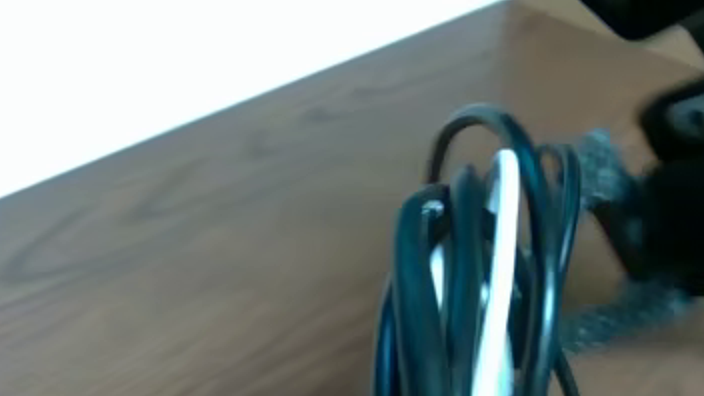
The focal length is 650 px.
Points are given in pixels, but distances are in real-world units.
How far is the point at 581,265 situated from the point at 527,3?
1.964ft

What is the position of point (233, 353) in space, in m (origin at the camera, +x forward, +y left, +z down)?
(0.458, 0.082, 0.109)

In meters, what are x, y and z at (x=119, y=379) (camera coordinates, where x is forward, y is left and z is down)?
(0.440, 0.153, 0.121)

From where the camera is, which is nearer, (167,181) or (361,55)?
(167,181)

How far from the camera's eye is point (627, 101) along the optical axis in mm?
764

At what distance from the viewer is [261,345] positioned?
1.518 ft

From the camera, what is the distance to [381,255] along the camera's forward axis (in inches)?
21.24

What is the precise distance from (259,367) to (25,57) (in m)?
0.329

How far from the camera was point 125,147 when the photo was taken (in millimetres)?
667

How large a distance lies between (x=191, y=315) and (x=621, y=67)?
64.6cm

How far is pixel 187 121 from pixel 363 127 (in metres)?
0.183

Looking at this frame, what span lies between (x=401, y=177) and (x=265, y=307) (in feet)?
0.672

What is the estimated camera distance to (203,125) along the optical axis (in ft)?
2.311

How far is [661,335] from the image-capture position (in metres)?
0.465

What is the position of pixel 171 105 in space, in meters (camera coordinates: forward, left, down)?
(0.686, 0.179, -0.092)

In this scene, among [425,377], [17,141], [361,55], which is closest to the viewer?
[425,377]

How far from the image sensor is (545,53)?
86.9cm

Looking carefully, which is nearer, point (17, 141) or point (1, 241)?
point (1, 241)

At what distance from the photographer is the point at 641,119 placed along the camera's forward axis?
0.206m

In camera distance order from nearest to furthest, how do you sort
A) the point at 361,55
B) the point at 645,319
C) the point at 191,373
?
the point at 645,319 < the point at 191,373 < the point at 361,55

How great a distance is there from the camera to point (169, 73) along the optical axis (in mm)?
668

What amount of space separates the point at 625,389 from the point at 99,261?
411 millimetres

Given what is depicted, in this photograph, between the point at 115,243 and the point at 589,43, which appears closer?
the point at 115,243
